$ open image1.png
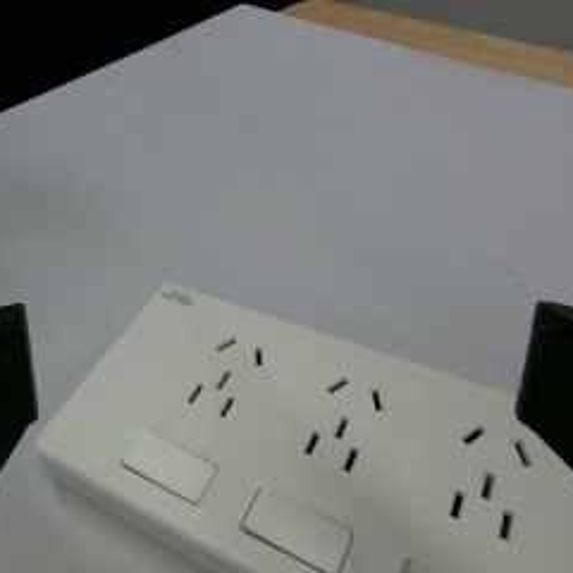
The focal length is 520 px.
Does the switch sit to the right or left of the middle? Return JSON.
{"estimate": "left"}
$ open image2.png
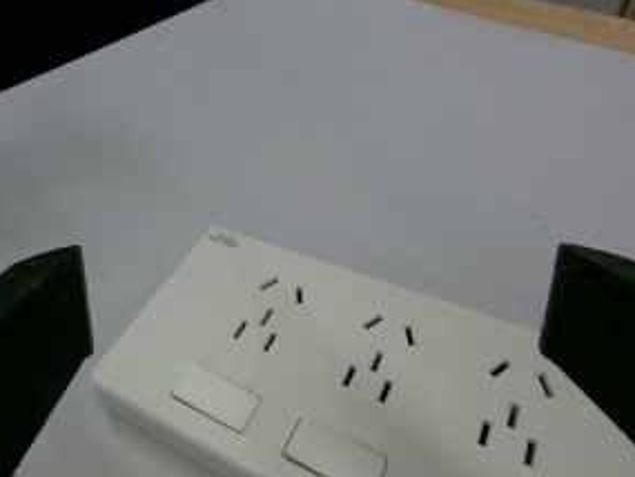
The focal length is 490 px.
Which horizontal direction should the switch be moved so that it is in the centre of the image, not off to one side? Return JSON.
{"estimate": "right"}
